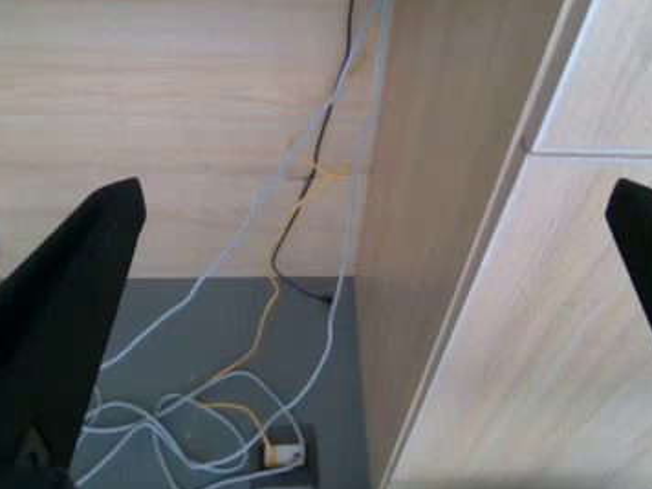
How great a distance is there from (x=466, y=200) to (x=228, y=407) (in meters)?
0.742

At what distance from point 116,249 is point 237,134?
89.5 centimetres

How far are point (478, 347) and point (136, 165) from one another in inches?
26.99

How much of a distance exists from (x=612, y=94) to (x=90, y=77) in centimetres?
76.7

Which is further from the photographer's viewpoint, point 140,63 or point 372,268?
point 372,268

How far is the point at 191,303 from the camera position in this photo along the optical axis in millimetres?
1231

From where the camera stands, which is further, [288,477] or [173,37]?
[288,477]

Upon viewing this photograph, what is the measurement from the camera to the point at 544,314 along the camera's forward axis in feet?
1.793

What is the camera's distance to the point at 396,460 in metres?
0.820

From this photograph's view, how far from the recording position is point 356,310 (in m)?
1.213

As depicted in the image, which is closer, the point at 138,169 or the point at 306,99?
the point at 306,99

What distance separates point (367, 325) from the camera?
107.0cm

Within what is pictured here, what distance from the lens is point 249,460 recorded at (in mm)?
1065

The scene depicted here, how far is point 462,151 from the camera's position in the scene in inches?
20.61

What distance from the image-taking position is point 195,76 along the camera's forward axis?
90.9 cm

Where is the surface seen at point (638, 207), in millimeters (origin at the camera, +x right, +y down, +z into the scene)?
(63, -7, 123)

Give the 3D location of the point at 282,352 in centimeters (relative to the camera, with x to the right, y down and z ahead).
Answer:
(-8.0, 20.6, 117.6)

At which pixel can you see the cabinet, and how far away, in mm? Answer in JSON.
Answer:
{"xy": [585, 284], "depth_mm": 511}
